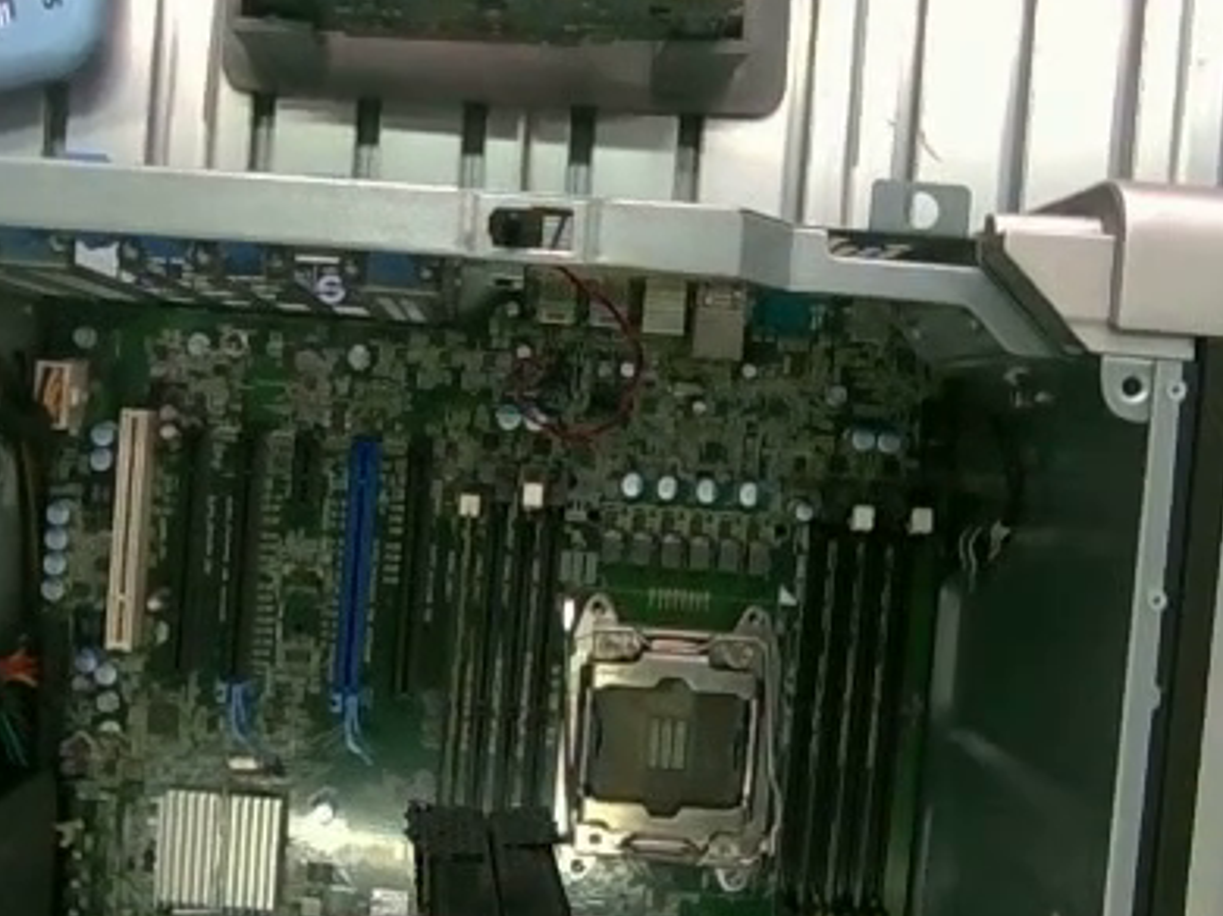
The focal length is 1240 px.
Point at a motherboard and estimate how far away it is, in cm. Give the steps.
Position in the image: (575, 550)
Endpoints: (56, 625), (927, 621)
Apparent span = √((927 - 56)² + (625 - 621)²) = 871 px
True span ≈ 31.5 cm
Distance = focal length · true span / apparent span = 1240 · 31.5 / 871 = 44.8 cm
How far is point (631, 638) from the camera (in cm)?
44.4
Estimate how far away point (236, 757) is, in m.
0.45
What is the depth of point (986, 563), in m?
0.41
